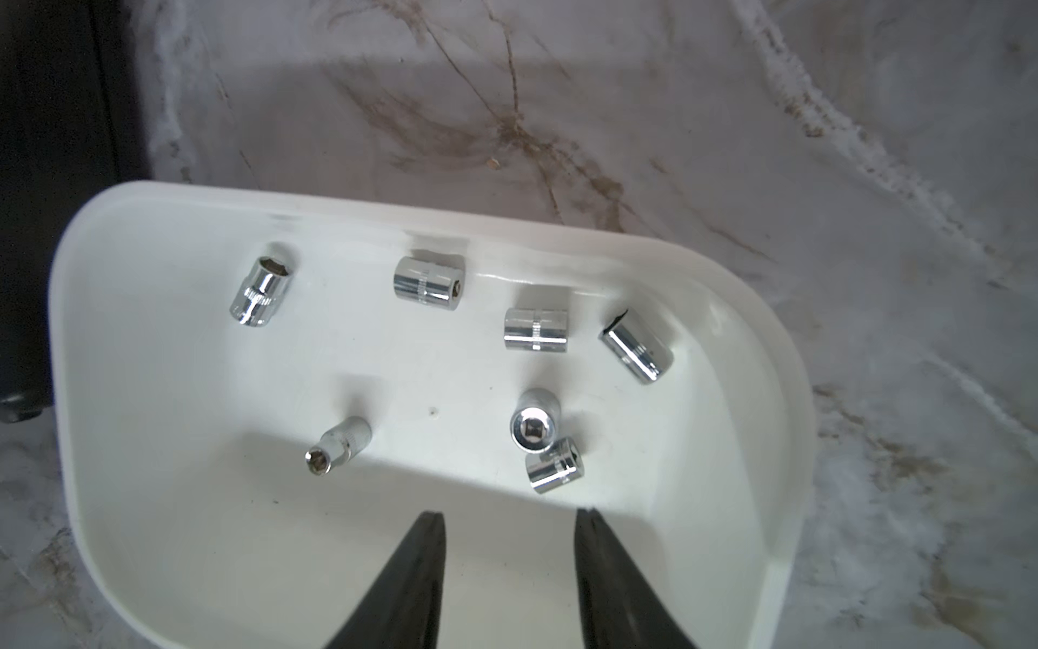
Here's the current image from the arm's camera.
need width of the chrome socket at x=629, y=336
1.5 cm

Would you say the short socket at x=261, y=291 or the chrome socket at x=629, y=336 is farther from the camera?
the short socket

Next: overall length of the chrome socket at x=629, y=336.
2.6 cm

